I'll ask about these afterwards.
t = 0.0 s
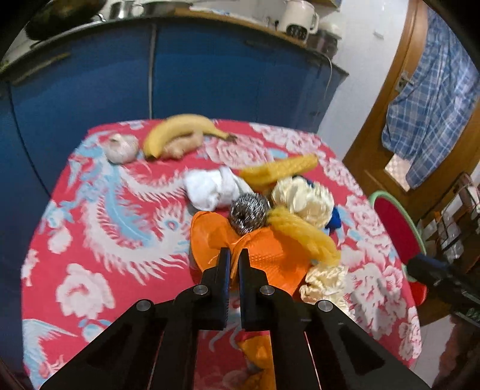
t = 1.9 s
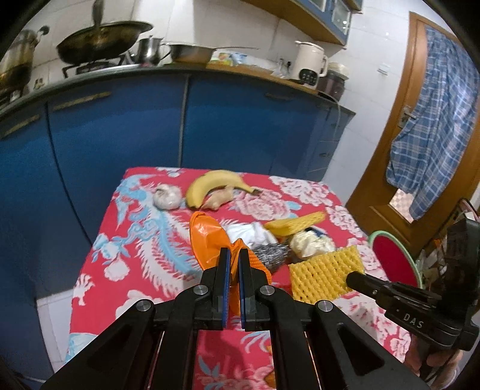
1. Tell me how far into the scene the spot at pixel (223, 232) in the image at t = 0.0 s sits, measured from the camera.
About 146 millimetres.
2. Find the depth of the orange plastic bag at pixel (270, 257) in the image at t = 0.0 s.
The depth is 133 millimetres.
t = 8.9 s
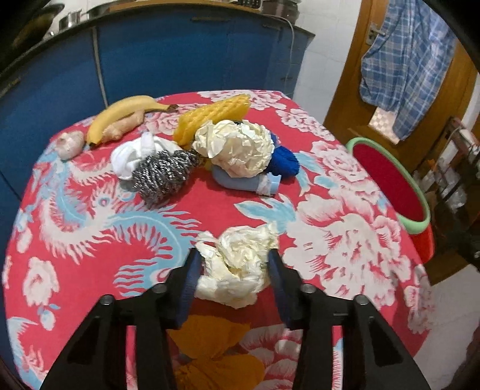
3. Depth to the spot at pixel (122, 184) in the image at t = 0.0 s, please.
That's 215 millimetres.
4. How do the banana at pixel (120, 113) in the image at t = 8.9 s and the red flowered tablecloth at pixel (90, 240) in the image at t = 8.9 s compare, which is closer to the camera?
The red flowered tablecloth sits closer.
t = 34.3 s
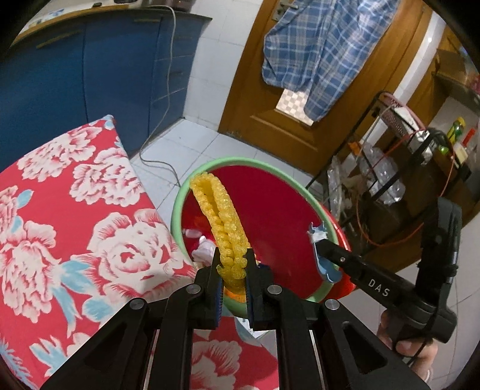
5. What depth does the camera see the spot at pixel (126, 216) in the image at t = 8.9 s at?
156 millimetres from the camera.
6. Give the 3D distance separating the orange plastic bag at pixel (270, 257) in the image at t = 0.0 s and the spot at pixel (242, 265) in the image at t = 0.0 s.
Somewhere around 38 millimetres.
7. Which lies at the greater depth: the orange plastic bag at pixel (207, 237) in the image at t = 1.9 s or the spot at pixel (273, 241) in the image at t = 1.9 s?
The spot at pixel (273, 241) in the image at t = 1.9 s is farther.
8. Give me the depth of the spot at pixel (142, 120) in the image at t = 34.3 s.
I'd estimate 811 millimetres.
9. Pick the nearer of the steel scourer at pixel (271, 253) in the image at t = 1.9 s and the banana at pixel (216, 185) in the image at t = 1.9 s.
The steel scourer is the nearer one.
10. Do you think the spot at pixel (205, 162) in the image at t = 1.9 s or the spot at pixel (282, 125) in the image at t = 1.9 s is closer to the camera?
The spot at pixel (205, 162) in the image at t = 1.9 s is nearer.
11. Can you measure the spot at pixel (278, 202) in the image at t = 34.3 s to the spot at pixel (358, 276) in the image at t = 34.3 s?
Just about 246 millimetres.
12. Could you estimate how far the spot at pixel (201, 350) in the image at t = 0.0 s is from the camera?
Approximately 120 millimetres.
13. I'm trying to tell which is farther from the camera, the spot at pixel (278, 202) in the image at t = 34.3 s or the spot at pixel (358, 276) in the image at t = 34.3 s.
The farther one is the spot at pixel (278, 202) in the image at t = 34.3 s.
